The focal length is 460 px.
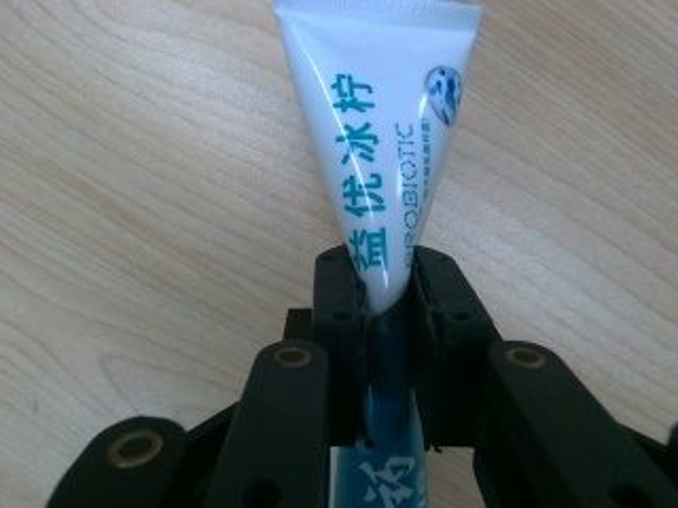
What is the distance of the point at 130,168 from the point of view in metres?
0.14

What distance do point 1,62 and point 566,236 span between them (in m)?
0.18

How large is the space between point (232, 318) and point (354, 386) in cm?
7.6

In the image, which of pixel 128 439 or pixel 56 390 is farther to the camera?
pixel 56 390

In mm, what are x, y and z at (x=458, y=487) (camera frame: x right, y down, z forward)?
(37, 72, 141)

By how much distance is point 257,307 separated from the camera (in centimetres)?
14.4

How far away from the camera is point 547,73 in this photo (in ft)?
0.47

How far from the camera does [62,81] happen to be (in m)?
0.14

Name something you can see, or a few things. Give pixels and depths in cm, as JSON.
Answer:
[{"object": "white toothpaste tube", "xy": [373, 136], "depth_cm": 8.4}]

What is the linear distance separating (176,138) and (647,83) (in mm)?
147

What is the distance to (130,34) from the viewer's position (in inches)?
5.60

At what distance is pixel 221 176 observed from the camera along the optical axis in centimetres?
14.3

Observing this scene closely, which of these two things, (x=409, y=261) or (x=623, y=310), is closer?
(x=409, y=261)

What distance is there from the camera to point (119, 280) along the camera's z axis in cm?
14.3

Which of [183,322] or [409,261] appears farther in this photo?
[183,322]

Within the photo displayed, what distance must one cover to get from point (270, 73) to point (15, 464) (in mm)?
146

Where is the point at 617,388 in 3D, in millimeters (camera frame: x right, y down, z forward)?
(88, 43, 145)

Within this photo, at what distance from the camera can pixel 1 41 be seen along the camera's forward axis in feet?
0.47
